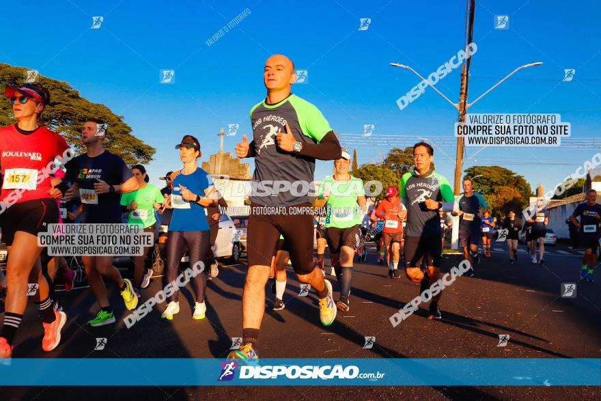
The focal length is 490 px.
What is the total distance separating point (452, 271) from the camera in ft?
38.9

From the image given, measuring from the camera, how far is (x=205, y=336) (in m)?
4.95

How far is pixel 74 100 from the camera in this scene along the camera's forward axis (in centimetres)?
3503

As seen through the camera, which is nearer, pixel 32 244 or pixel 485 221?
pixel 32 244

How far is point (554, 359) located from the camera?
4246mm

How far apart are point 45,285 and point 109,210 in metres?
1.11

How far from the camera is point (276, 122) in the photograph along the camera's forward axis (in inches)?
147

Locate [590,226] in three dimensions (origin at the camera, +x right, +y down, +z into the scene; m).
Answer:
(6.51, 0.58, 10.97)

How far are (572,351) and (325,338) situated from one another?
2309 mm

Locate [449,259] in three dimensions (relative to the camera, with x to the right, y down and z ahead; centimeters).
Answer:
(500, 200, 1645)

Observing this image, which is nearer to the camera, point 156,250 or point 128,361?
point 128,361

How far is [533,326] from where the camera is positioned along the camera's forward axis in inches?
226

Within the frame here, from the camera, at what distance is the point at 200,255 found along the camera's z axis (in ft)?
19.7

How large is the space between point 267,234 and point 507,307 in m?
4.86

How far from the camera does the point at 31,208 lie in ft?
13.4

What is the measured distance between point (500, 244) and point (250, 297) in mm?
35863

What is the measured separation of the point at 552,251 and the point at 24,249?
2878 centimetres

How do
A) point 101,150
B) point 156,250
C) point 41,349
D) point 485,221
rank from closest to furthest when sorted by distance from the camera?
point 41,349
point 101,150
point 156,250
point 485,221

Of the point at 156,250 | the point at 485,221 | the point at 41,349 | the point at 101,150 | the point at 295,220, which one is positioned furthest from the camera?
the point at 485,221

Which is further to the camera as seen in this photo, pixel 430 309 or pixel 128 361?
pixel 430 309

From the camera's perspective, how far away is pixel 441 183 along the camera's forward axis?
6066 mm

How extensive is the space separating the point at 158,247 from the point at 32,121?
285 inches

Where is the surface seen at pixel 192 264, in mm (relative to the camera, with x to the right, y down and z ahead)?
(-1319, 779, 5992)
